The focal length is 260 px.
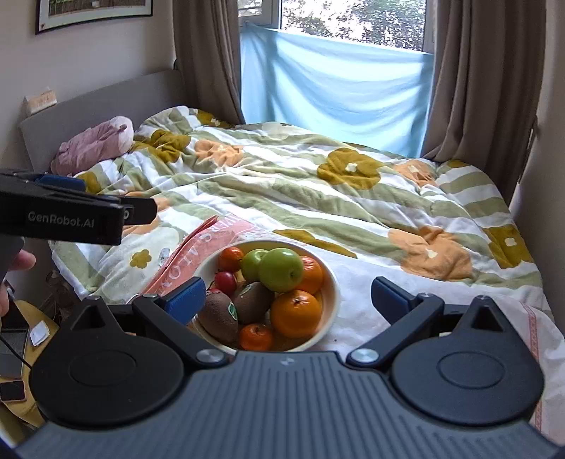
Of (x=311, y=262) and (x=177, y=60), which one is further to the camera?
(x=177, y=60)

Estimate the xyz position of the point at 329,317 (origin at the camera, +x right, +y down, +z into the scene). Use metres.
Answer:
(0.054, 0.122, 0.301)

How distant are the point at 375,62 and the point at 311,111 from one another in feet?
1.648

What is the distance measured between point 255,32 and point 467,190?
4.799 feet

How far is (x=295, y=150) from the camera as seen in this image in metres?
1.171

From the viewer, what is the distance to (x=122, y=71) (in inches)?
42.97

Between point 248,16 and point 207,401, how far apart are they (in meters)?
1.820

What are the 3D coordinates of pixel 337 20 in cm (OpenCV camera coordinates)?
(29.6, -112.8, 118.1)

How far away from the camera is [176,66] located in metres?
1.426

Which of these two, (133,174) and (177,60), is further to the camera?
(177,60)

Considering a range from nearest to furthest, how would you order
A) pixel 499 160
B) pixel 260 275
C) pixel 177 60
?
1. pixel 260 275
2. pixel 499 160
3. pixel 177 60

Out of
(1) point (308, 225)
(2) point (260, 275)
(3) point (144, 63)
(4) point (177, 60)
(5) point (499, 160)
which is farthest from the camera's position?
(4) point (177, 60)

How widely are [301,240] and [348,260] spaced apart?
1.012 ft

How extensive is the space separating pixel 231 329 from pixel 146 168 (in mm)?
887

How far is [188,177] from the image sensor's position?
1.006 metres

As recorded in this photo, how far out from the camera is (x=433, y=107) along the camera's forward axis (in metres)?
1.063

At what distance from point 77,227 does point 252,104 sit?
1.682m

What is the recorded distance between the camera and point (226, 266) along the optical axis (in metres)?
0.371

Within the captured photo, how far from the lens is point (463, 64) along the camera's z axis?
2.697 ft

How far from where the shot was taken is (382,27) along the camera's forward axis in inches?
43.83

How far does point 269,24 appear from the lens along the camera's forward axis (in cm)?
129.0

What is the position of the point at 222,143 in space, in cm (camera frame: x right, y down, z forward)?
(-30.0, -35.3, 119.7)

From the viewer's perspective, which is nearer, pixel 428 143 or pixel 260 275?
pixel 260 275
